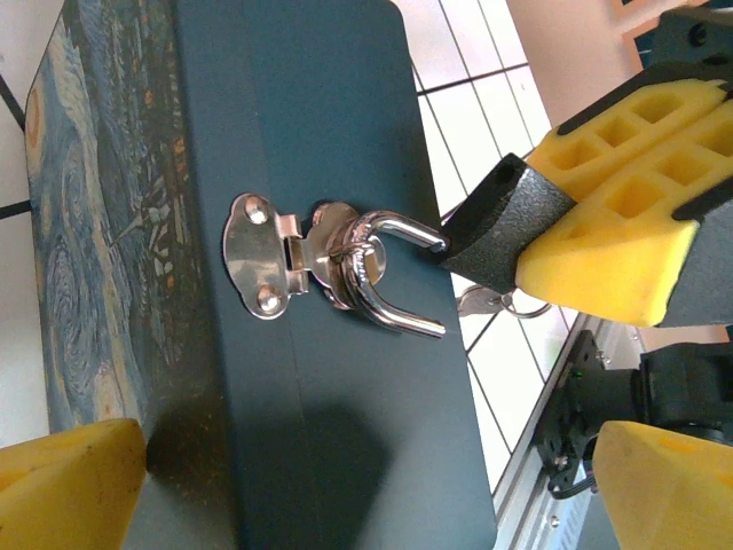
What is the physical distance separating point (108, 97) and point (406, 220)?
76 millimetres

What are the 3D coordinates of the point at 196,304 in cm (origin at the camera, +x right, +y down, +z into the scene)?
(-2.8, 0.4, 7.6)

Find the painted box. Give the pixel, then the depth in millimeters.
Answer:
(309,92), 101 millimeters

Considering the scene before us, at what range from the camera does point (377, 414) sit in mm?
96

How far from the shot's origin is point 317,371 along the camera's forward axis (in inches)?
3.43

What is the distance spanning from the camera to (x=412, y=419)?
10.4 cm

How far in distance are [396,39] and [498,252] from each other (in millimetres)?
69

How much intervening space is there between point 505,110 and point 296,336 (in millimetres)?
499

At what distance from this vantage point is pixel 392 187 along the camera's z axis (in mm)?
116

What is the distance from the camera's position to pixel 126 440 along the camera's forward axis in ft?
0.286

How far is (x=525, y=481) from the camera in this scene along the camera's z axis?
38.0 centimetres

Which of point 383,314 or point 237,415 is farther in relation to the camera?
point 383,314

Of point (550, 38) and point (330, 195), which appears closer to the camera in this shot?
point (330, 195)

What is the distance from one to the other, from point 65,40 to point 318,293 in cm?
11.2

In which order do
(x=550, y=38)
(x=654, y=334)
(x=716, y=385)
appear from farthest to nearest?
1. (x=654, y=334)
2. (x=550, y=38)
3. (x=716, y=385)

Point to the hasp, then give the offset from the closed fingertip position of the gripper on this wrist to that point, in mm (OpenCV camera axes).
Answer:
[261,269], offset (-20, -36, -13)

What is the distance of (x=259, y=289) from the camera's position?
0.262ft

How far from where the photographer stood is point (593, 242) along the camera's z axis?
10.4 cm

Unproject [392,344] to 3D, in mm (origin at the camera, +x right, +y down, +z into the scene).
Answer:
(6, 15, 104)
